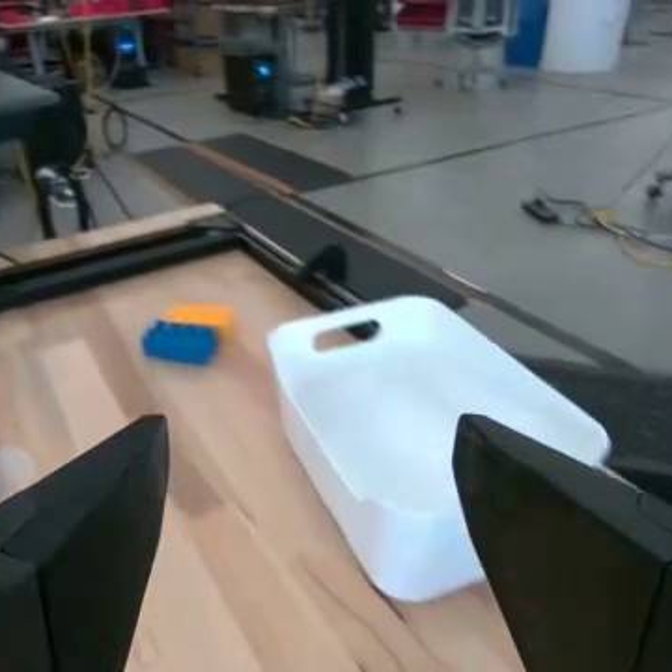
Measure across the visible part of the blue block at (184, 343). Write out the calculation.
Real size ≈ 7.1 cm
Edges: (142, 339), (216, 347)
Size in the image = sqrt((216 - 142)^2 + (347 - 339)^2) = 74 px
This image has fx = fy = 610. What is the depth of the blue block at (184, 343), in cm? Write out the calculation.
Depth = focal length * real size / size in the image = 610 * 7.1 / 74 = 58.5 cm
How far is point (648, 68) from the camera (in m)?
5.521
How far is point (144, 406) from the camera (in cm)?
50.5
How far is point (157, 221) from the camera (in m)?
0.850
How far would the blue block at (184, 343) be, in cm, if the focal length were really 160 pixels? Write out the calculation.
Depth = focal length * real size / size in the image = 160 * 7.1 / 74 = 15.4 cm
